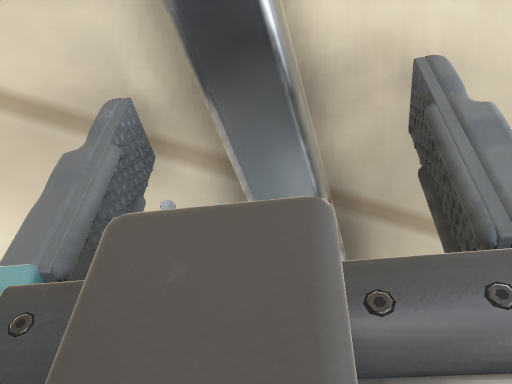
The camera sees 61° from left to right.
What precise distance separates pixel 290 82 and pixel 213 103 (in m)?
0.03

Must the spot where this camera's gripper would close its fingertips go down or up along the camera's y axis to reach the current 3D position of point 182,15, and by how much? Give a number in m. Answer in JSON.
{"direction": "up", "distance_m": 0.025}

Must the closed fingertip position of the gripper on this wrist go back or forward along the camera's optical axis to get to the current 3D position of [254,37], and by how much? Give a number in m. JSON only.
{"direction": "back", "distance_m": 0.020}

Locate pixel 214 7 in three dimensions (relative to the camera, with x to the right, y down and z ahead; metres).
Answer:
(-0.012, -0.055, 0.129)

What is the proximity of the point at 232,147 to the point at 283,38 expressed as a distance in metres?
0.05

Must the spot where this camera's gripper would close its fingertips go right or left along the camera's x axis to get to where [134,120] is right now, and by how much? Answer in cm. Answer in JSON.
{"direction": "left", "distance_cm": 4.8}

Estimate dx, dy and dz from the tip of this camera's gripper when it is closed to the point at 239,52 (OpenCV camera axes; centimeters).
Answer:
(-1.1, -1.6, -1.7)

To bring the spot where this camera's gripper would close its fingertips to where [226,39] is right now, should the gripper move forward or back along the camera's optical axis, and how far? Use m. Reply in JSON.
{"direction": "back", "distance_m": 0.020}

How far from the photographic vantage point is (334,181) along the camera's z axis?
19.9 cm

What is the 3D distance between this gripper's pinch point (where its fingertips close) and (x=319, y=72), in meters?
0.03

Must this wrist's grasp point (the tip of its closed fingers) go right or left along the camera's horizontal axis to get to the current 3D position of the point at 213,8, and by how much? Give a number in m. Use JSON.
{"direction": "left", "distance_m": 0.018}

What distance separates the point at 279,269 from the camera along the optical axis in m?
0.05

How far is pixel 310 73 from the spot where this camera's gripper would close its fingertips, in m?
0.02

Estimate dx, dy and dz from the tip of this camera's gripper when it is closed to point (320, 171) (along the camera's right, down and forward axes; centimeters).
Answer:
(2.0, 2.0, 2.0)

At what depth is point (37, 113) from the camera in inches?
7.06

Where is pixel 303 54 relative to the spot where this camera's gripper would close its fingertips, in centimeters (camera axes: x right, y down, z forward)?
(1.2, -2.1, 0.2)

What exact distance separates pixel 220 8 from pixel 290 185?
0.245ft

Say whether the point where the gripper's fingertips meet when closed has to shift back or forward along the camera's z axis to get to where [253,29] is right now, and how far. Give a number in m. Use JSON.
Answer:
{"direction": "back", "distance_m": 0.022}

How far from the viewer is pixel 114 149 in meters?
0.13

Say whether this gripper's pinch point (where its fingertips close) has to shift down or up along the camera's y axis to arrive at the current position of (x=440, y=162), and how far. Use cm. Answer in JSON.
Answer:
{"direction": "down", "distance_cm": 2.0}
